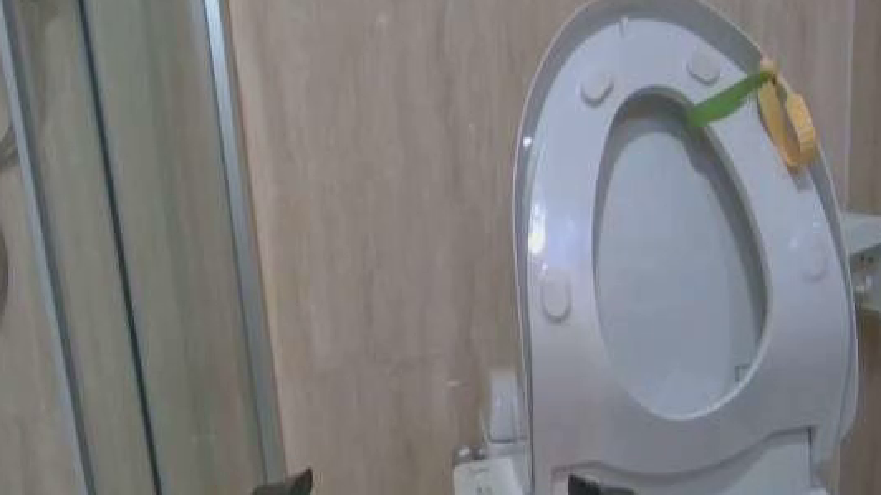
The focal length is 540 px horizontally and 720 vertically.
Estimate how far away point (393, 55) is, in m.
0.924
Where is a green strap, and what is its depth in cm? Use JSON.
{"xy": [731, 98], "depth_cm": 63.8}
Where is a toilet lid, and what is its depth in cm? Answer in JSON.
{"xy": [689, 341], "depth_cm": 69.3}
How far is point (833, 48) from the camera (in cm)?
94.0
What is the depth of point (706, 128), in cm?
64.7
